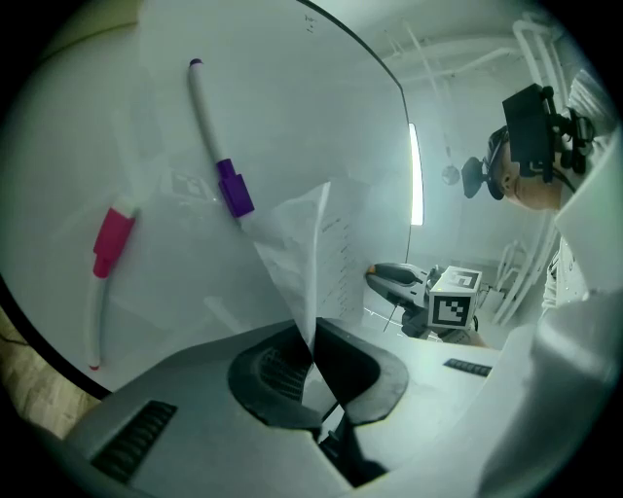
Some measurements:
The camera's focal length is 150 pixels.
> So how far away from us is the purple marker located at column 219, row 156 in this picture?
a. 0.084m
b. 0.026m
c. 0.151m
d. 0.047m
a
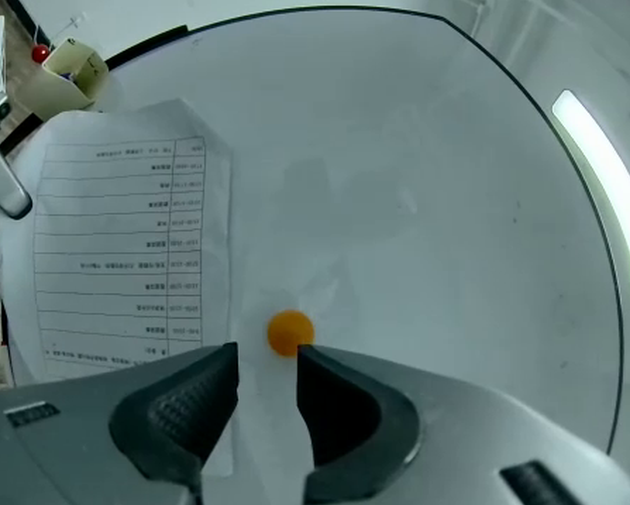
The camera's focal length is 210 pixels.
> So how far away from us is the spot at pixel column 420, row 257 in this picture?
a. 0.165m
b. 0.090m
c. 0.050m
a
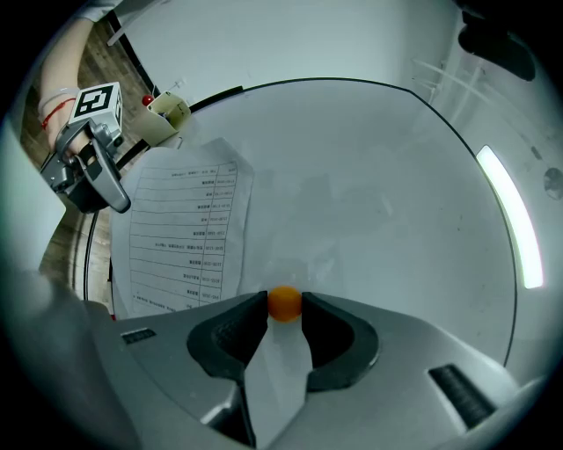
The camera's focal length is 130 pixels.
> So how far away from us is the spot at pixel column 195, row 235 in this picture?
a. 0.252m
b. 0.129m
b
